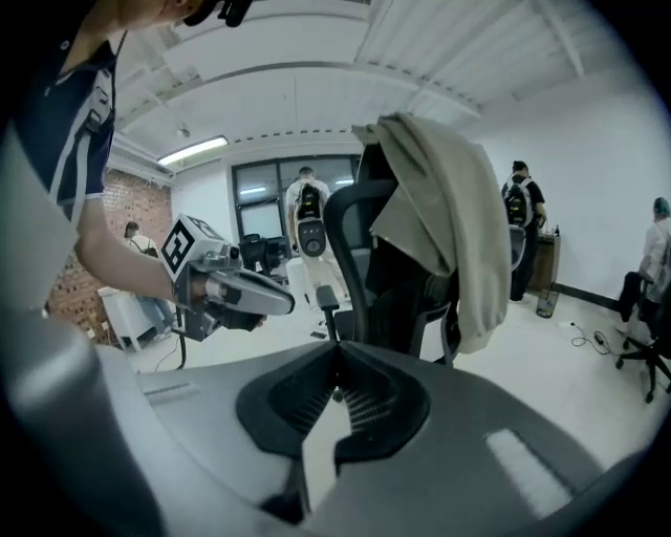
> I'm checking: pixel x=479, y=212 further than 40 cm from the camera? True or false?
false
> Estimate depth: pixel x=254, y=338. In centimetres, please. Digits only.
138
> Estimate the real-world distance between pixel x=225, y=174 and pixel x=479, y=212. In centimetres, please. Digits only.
359
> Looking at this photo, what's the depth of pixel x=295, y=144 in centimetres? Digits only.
240
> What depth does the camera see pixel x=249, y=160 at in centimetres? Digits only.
256
